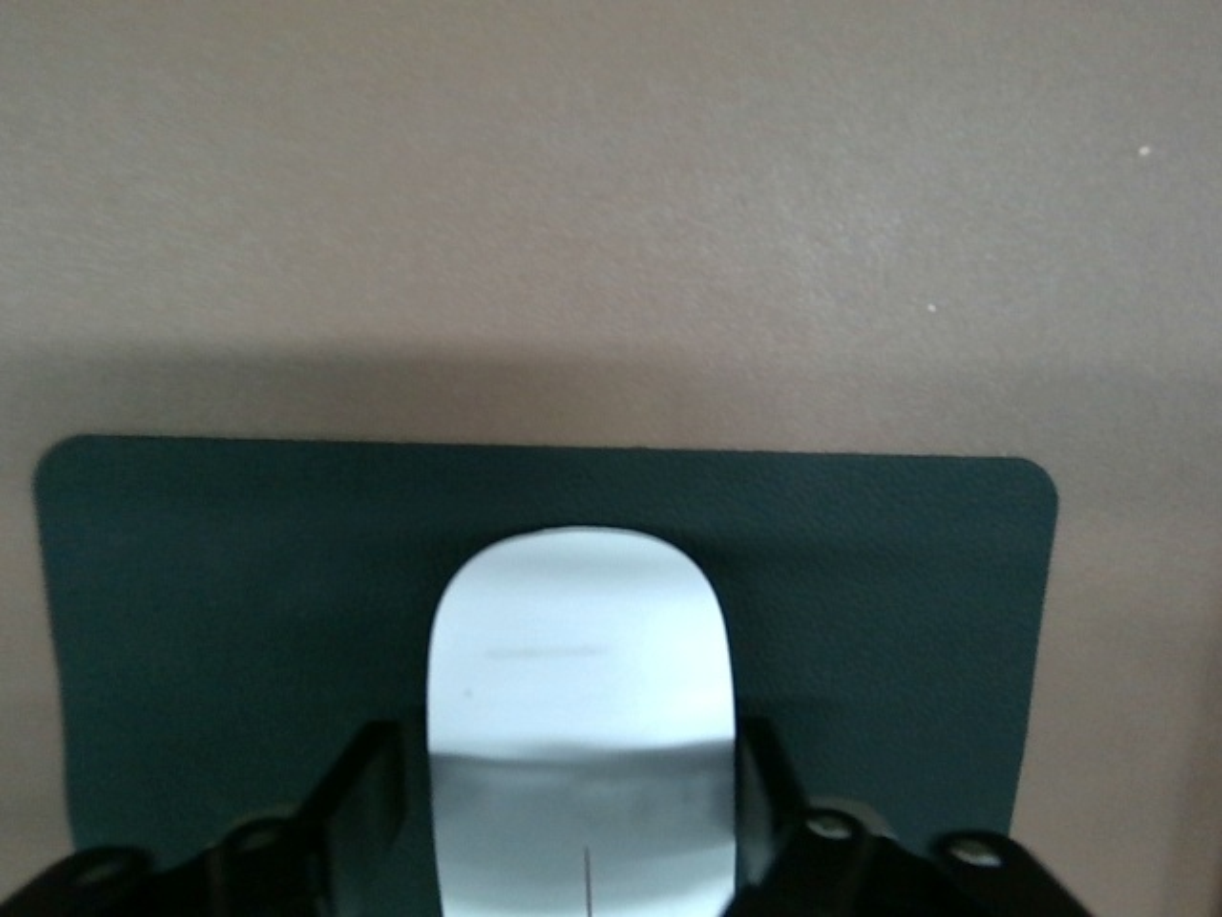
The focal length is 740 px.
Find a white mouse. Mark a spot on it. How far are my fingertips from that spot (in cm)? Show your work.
Where the fingertips would meet: at (570, 746), depth: about 16.4 cm
White mouse: at (583, 688), depth: about 14.0 cm
Forward = object depth - fingertip depth = 14.0 - 16.4 = -2.4 cm
Right of the fingertips: about 0.4 cm
Down from the fingertips: about -2.0 cm
Total distance = sqrt(forward^2 + right^2 + down^2) = sqrt((-2.4)^2 + 0.4^2 + (-2.0)^2) = 3.1 cm
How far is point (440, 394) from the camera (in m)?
0.144
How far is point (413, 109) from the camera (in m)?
0.134
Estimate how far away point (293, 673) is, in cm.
15.3
